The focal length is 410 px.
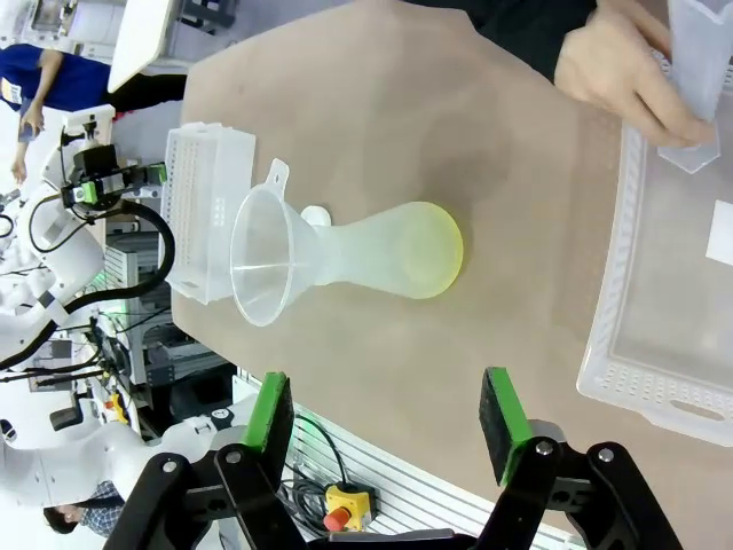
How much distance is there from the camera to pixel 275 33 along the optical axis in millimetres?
589

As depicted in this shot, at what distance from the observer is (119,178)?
0.451 meters

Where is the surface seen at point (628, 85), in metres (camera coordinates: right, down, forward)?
(0.164, -0.125, 0.205)

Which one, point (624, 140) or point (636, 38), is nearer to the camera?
point (636, 38)

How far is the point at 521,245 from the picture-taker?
0.383 meters

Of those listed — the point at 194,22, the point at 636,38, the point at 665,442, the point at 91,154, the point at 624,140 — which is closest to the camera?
the point at 636,38

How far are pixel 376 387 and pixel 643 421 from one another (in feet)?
1.052

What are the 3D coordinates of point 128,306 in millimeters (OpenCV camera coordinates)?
(-1040, 99, 1595)

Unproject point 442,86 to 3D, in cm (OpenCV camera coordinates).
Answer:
(8.2, -21.7, 41.8)

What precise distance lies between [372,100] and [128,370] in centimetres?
175.3

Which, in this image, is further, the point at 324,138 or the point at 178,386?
the point at 178,386

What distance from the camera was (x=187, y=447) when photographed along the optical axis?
2.374 feet

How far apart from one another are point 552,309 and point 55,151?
0.658 meters

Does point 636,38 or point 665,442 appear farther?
point 665,442

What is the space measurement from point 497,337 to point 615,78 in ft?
0.899

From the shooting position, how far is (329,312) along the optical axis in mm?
560

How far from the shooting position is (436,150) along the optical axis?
43.2cm

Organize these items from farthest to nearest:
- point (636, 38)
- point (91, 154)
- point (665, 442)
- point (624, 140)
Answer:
point (91, 154) > point (665, 442) > point (624, 140) > point (636, 38)

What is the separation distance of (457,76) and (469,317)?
26.2 cm

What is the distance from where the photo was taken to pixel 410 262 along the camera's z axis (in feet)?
1.236

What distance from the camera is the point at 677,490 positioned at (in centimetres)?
28.5

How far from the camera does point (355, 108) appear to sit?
19.56 inches

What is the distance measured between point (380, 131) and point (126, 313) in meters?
1.557
